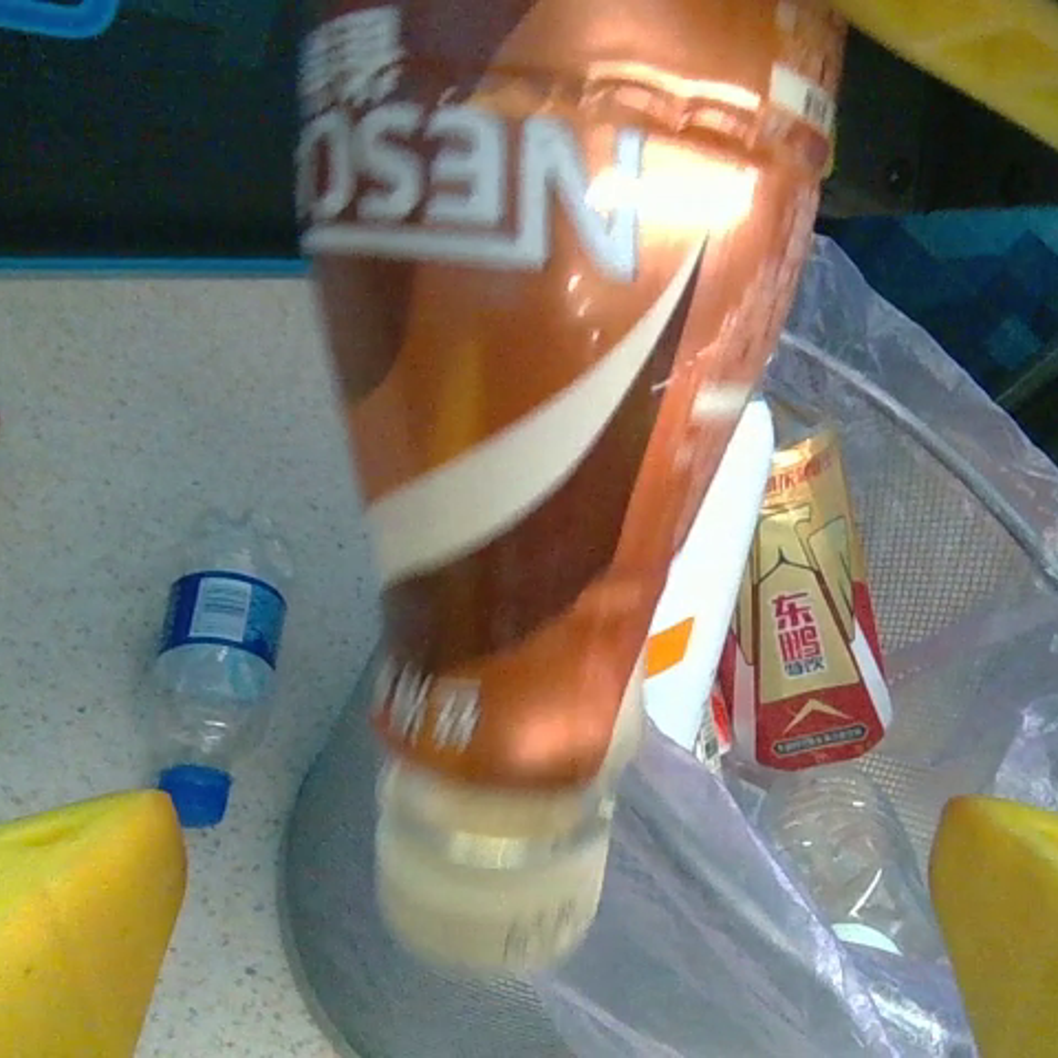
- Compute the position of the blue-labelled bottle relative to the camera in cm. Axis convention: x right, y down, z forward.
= (-14.9, 7.2, 39.0)
